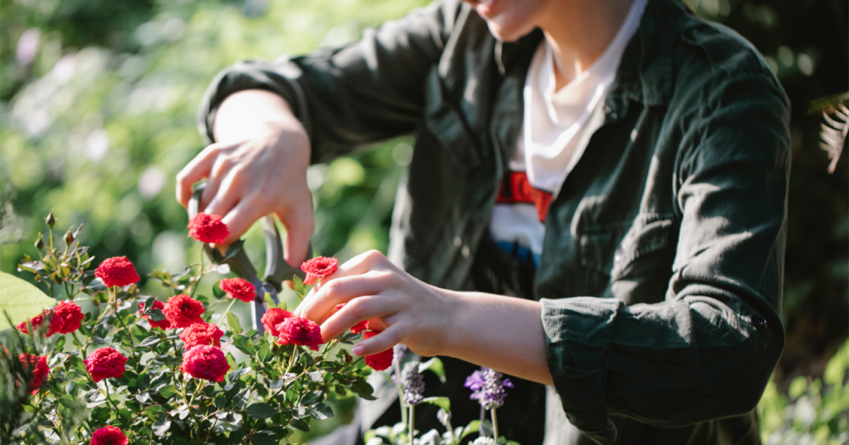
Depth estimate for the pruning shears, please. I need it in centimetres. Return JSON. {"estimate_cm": 82.0}
